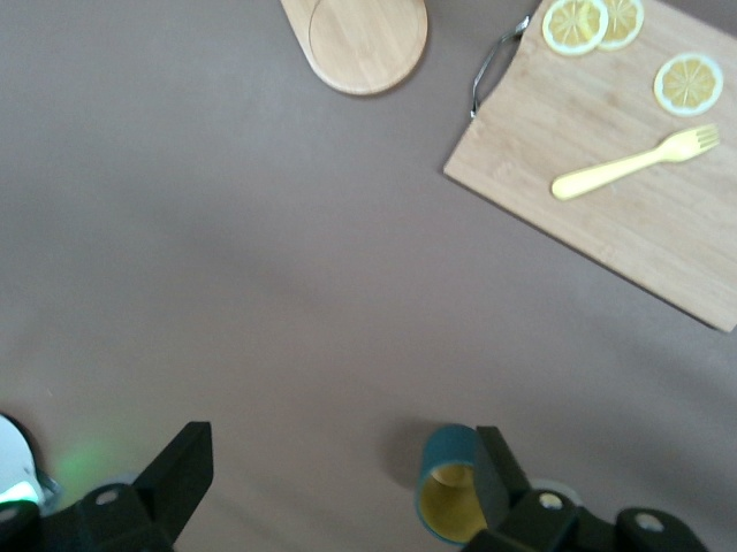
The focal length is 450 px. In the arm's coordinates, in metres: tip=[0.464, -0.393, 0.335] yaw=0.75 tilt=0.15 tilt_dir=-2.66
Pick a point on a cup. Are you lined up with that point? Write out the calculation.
Cup: at (450, 497)
Going straight down, the gripper lands at: (408, 321)
Error right in the image ≈ 0.045 m
Error up in the image ≈ -0.183 m
Image right, in the arm's axes = (cos(yaw), sin(yaw)) = (cos(0.75), sin(0.75)) = (0.732, 0.682)
Image up, in the arm's axes = (-sin(yaw), cos(yaw)) = (-0.682, 0.732)
Move = error right * image right + error up * image up = 0.045 * (0.732, 0.682) + (-0.183) * (-0.682, 0.732) = (0.158, -0.103) m
Target = tip + move = (0.464, -0.393) + (0.158, -0.103) = (0.622, -0.496) m
Distance to move = sqrt(0.158^2 + (-0.103)^2) = 0.189 m
Lined up (within 0.02 m)? 0.189 >= 0.02, so no
